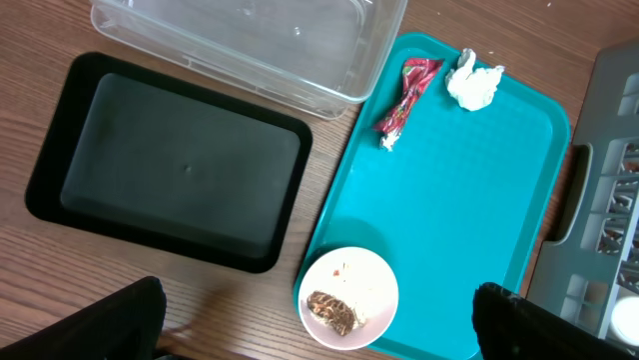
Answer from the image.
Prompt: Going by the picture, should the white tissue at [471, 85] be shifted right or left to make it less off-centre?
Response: left

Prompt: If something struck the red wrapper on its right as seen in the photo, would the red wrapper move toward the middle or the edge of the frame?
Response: the middle

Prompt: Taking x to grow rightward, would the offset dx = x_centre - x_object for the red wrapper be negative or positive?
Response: negative

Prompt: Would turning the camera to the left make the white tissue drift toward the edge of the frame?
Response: yes

